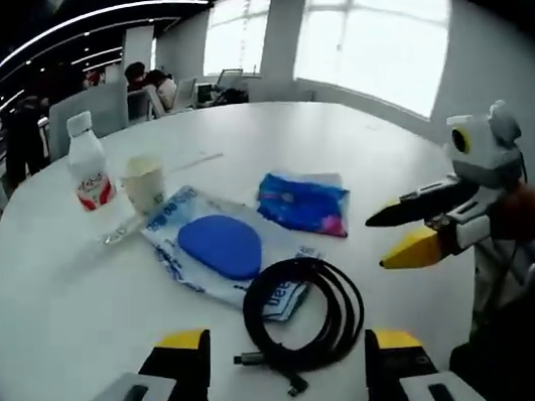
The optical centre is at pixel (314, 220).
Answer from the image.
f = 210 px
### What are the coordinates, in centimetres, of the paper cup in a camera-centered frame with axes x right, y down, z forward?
(-19.0, -6.2, 20.6)

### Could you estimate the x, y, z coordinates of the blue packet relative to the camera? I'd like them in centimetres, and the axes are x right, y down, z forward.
(0.3, -3.6, 30.3)

